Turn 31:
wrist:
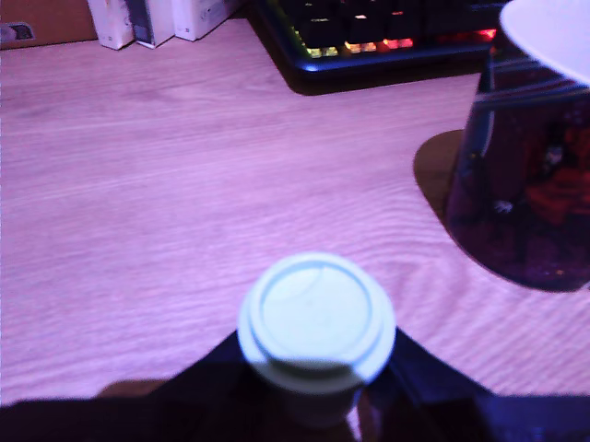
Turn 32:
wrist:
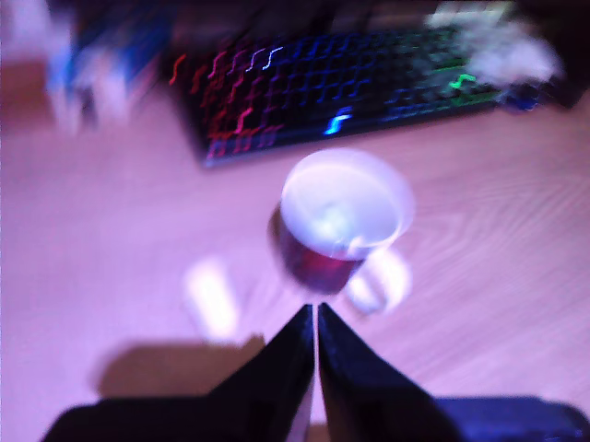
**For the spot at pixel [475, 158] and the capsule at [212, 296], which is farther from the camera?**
The spot at pixel [475, 158]

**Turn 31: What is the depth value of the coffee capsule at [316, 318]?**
3.6in

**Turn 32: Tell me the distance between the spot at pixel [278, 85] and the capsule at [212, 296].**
7.7in

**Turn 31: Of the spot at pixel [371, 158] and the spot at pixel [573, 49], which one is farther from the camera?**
The spot at pixel [371, 158]

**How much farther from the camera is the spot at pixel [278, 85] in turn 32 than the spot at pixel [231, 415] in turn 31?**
11.2in

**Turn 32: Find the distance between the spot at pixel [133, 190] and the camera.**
12.5in

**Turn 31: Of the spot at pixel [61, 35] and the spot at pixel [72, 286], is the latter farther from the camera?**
No

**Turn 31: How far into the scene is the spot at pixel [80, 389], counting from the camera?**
4.8in

